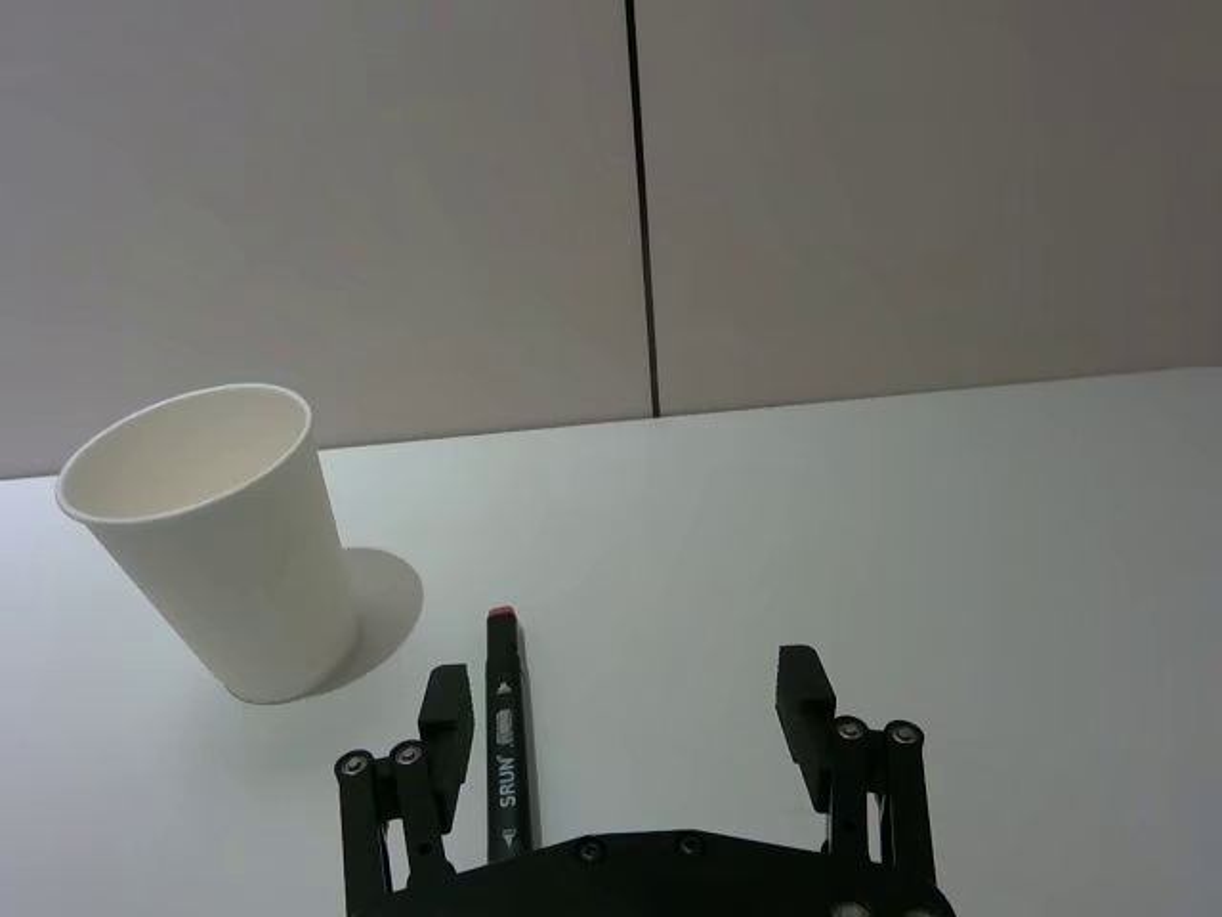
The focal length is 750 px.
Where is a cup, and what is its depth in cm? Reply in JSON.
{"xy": [273, 621], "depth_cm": 27.7}
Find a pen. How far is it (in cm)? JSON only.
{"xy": [510, 839], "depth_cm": 23.9}
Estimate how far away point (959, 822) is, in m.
0.244
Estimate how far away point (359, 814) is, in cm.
12.9
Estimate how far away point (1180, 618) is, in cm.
29.7
